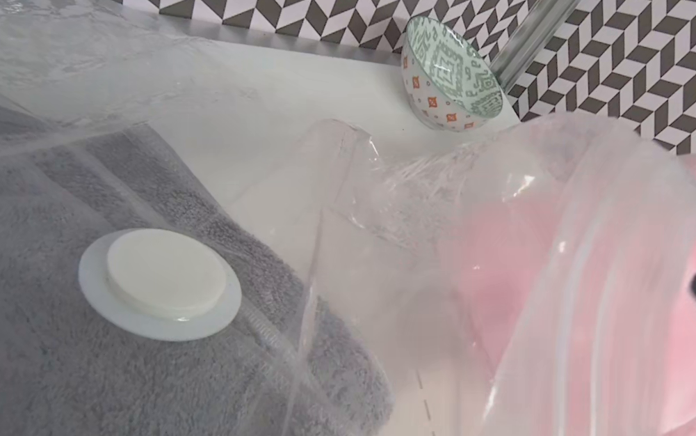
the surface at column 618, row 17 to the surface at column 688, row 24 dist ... 0.087 meters
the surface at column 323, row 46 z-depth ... 0.531 meters
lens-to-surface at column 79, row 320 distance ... 0.183 meters
